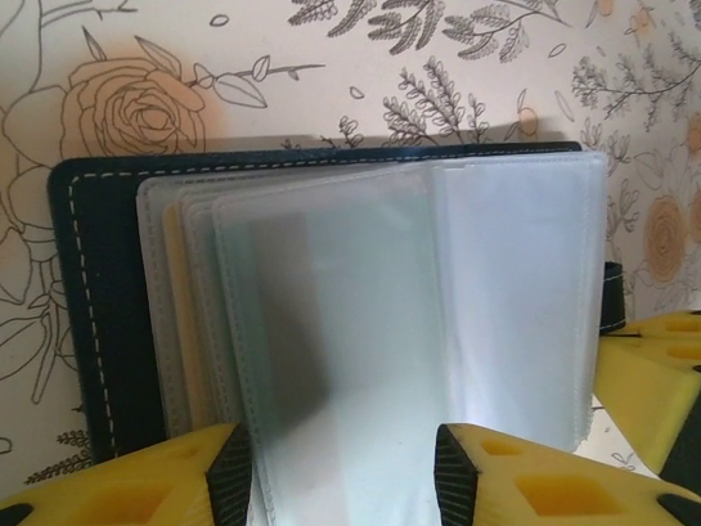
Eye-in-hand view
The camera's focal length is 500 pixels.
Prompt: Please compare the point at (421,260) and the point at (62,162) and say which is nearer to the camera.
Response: the point at (62,162)

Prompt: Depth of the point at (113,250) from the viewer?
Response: 86 mm

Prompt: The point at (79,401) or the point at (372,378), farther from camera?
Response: the point at (372,378)

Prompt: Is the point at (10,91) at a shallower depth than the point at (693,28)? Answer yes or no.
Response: yes

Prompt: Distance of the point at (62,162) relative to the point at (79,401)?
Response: 43 mm

